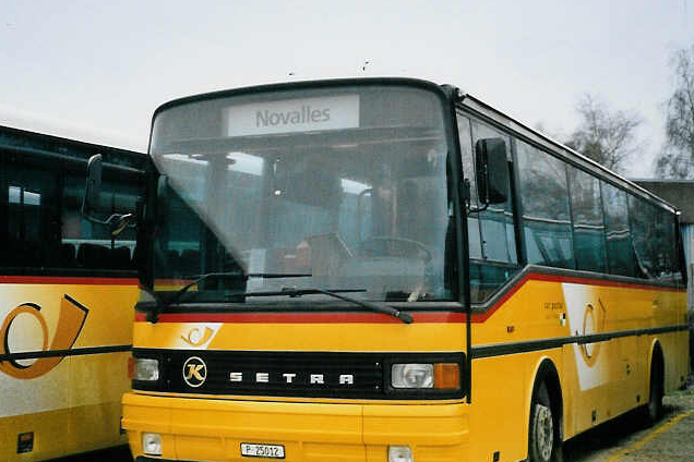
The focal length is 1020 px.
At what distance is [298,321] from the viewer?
21.3 feet

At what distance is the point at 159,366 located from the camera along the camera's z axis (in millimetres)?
6954

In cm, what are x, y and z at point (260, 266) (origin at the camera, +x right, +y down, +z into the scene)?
(-57, 23, 671)

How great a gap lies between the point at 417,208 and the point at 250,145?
1.28 metres

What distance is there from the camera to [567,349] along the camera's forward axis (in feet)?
28.8

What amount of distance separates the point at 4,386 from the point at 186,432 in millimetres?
2056

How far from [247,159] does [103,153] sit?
2.71 m

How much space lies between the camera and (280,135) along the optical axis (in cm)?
688

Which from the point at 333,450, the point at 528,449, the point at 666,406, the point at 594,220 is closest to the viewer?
the point at 333,450

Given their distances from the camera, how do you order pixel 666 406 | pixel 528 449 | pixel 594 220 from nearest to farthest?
1. pixel 528 449
2. pixel 594 220
3. pixel 666 406

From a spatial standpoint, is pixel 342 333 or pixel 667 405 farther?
pixel 667 405

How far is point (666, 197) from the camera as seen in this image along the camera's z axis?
12.2m

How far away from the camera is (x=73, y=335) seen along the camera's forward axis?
339 inches

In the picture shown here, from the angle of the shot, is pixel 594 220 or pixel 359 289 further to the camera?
pixel 594 220

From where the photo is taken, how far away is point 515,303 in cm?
747

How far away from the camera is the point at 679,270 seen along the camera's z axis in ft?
48.2

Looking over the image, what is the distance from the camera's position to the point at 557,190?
9106 mm

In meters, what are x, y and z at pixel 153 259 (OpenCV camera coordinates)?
(-1.38, 0.21, 7.27)

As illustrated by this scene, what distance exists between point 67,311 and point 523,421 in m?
3.87

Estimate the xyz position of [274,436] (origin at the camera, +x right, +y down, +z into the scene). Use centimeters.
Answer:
(-46, 130, 643)

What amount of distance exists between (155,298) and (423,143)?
2.15m

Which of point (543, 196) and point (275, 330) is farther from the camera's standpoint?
point (543, 196)

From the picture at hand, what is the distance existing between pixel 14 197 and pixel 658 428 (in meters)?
8.15
